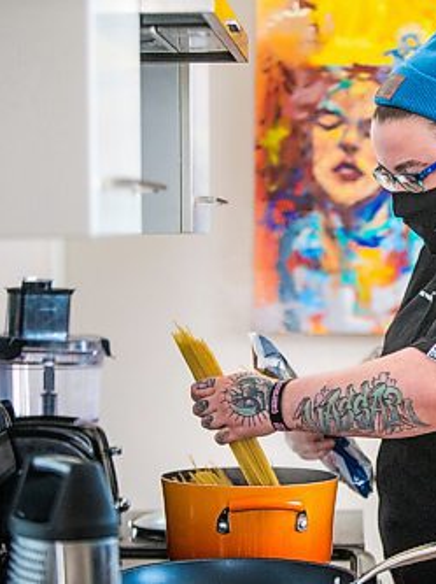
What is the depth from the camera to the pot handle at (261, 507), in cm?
184.2
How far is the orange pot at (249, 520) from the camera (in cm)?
185.8
